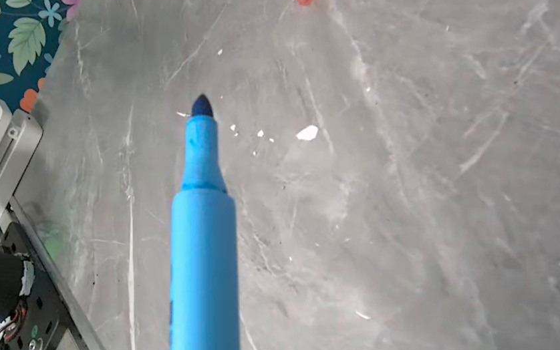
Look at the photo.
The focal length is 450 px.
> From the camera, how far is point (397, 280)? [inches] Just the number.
8
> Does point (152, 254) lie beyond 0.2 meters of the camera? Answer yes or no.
Yes.
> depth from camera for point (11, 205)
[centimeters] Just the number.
52
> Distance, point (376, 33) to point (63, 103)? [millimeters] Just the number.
405
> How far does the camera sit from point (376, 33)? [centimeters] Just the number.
26
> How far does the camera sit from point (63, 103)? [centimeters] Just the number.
52
